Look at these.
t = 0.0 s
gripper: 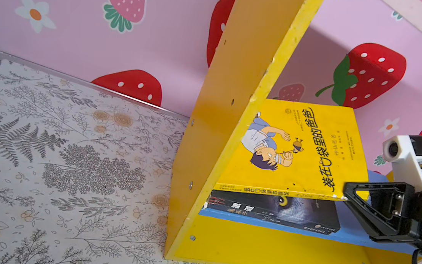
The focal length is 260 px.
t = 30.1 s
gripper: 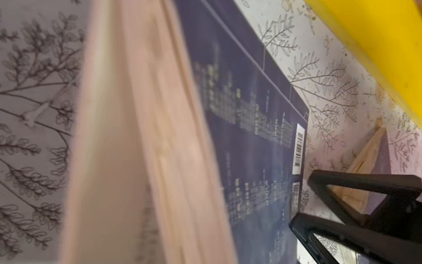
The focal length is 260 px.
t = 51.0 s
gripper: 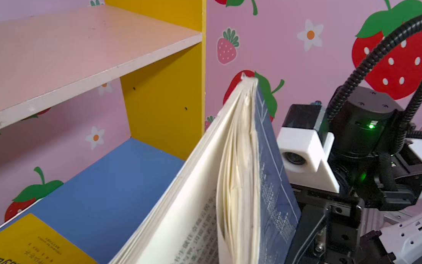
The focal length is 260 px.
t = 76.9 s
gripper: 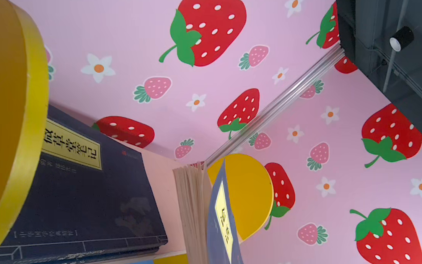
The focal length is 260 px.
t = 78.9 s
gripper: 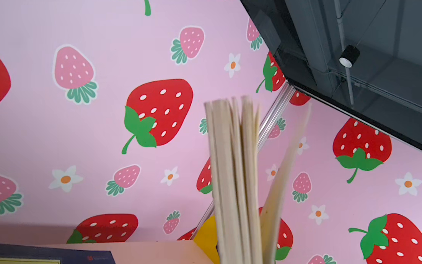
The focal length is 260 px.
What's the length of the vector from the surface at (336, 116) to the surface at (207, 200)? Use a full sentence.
In the real scene, the surface at (336, 116) and the surface at (207, 200) are separated by 0.540 m, point to point.
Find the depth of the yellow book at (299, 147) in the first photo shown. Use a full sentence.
The yellow book at (299, 147) in the first photo shown appears at a camera distance of 0.347 m.
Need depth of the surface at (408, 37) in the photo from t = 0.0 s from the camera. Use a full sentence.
The camera sees the surface at (408, 37) in the photo from t = 0.0 s at a depth of 0.588 m.
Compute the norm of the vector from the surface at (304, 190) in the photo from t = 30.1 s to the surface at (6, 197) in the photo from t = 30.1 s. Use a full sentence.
The surface at (304, 190) in the photo from t = 30.1 s and the surface at (6, 197) in the photo from t = 30.1 s are 0.200 m apart.
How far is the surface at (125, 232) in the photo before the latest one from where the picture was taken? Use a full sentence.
In camera coordinates, the surface at (125, 232) in the photo before the latest one has a depth of 0.287 m.
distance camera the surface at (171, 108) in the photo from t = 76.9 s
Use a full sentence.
The surface at (171, 108) in the photo from t = 76.9 s is at a depth of 0.757 m.
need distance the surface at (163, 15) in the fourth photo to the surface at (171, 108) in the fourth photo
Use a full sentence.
The 3D distance between the surface at (163, 15) in the fourth photo and the surface at (171, 108) in the fourth photo comes to 0.241 m.
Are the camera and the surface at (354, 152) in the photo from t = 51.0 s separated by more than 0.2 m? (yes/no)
yes
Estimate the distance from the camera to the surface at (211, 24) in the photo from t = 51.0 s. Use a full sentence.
From the lens, the surface at (211, 24) in the photo from t = 51.0 s is about 0.777 m away.
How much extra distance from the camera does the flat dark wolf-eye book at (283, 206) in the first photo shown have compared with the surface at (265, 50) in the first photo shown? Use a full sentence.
With the surface at (265, 50) in the first photo shown set to zero depth, the flat dark wolf-eye book at (283, 206) in the first photo shown sits at 0.112 m.
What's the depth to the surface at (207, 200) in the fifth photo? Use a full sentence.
The camera is separated from the surface at (207, 200) in the fifth photo by 0.958 m.
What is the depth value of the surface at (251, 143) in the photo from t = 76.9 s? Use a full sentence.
The camera is separated from the surface at (251, 143) in the photo from t = 76.9 s by 0.990 m.
